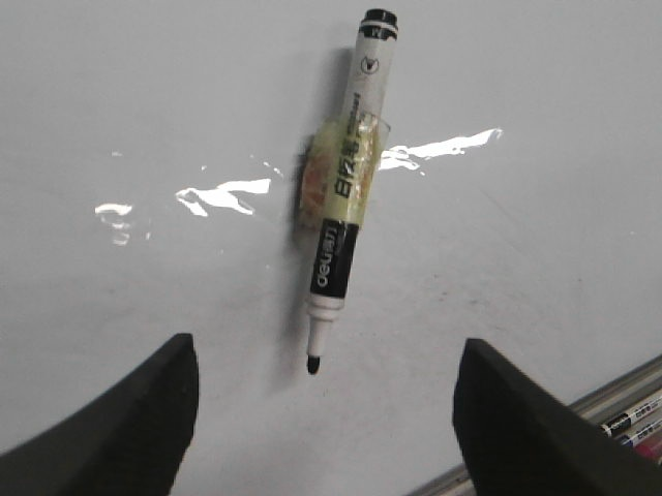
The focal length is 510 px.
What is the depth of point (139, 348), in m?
0.183
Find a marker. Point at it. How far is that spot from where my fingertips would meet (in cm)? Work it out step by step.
Where the fingertips would meet: at (329, 372), depth ≈ 11.6 cm
Marker: at (350, 175), depth ≈ 18.8 cm
Ahead = object depth − fingertip depth = 18.8 − 11.6 = 7.2 cm
Right of the fingertips ≈ 0.7 cm
Down from the fingertips ≈ -5.2 cm
Straight-line distance = √(ahead² + right² + down²) = √(7.2² + 0.7² + (-5.2)²) = 8.9 cm
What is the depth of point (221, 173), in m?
0.190
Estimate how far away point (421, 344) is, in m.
0.243
